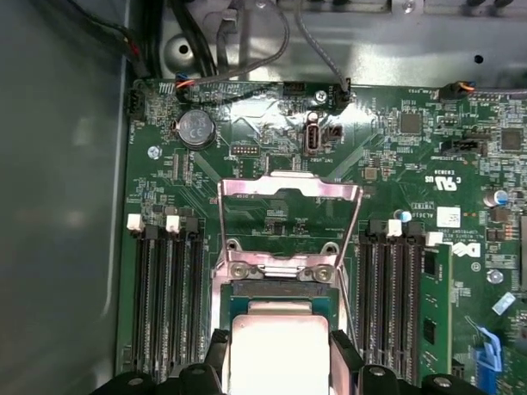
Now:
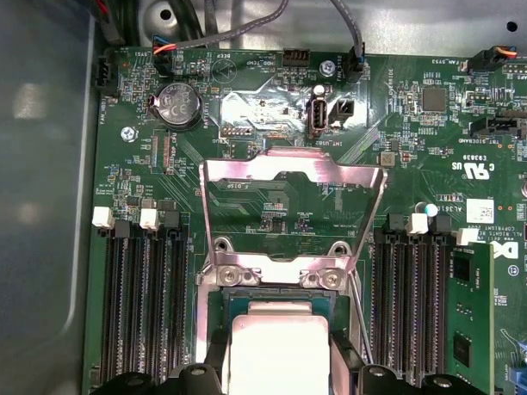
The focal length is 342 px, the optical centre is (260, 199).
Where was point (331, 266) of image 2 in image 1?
[323, 262]
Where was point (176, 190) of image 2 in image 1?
[193, 199]
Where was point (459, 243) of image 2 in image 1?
[427, 244]
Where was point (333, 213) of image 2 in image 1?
[325, 219]
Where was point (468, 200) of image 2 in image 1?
[439, 208]
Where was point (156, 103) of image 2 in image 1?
[177, 127]
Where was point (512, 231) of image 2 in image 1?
[475, 234]
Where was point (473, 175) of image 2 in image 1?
[442, 187]
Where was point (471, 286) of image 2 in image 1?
[436, 280]
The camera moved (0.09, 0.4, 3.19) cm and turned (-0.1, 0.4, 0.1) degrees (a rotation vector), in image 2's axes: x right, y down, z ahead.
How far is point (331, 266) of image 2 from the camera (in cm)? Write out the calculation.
Match in image 1: (323, 262)
Lens distortion: small
Corrected for the turn = (323, 262) rotated by (0.1, -0.4, -0.1) degrees = (321, 261)
Shift in x = 321 - 331 = -10 px
Pixels from centre = 321 - 260 = 61 px
Depth = (focal length × move right - pixels from centre × move ahead) / shift = (342 × 0.09 - 61 × 3.19) / (-10) = (30.78 - 194.59) / (-10) = -163.81 / (-10) = 16.4 cm
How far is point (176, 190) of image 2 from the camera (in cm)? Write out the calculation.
Match in image 1: (193, 199)
Lens distortion: small
Corrected for the turn = (193, 199) rotated by (0.1, -0.4, -0.1) degrees = (191, 199)
Shift in x = 191 - 176 = 15 px
Pixels from centre = 191 - 260 = -69 px
Depth = (focal length × move right - pixels from centre × move ahead) / shift = (342 × 0.09 - (-69) × 3.19) / 15 = (30.78 - (-220.11)) / 15 = 250.89 / 15 = 16.7 cm
